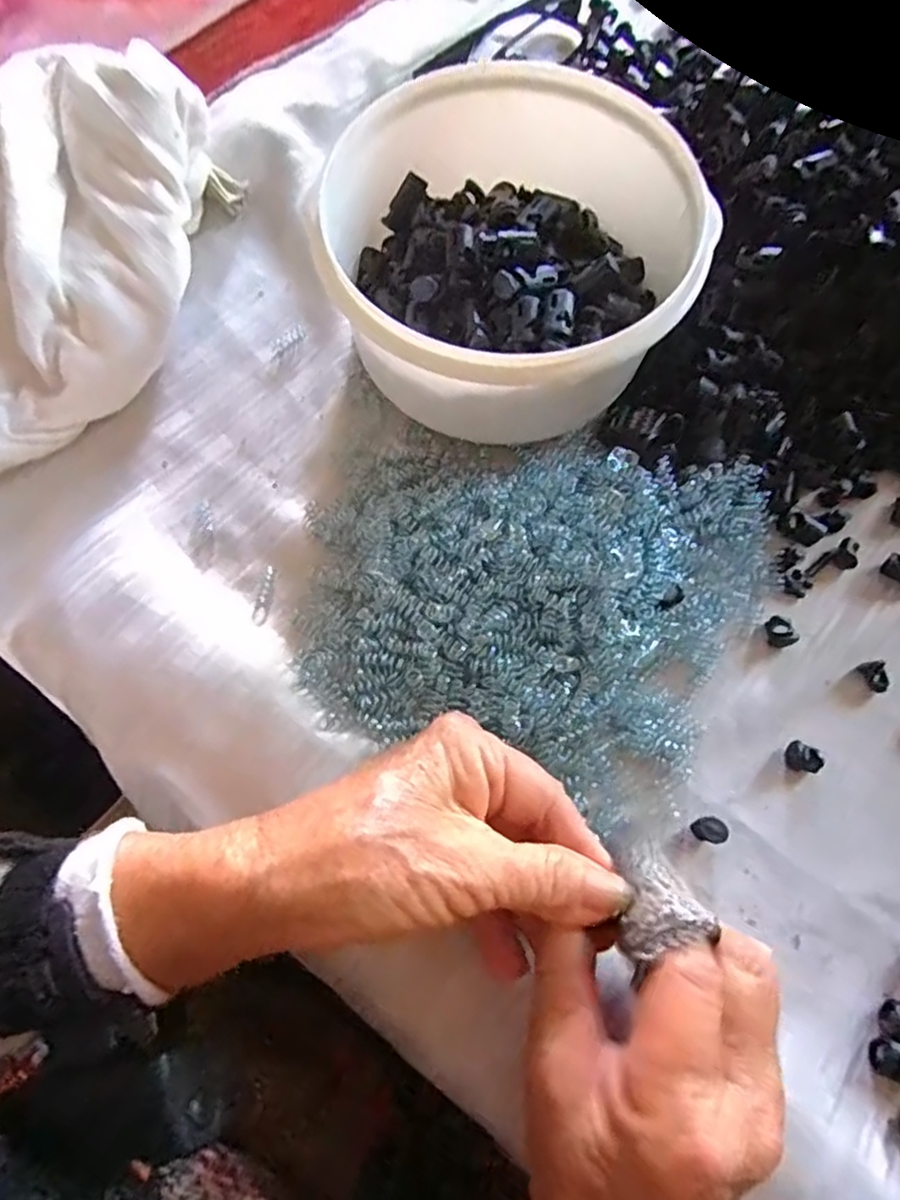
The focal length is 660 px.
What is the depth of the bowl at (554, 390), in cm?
29.8
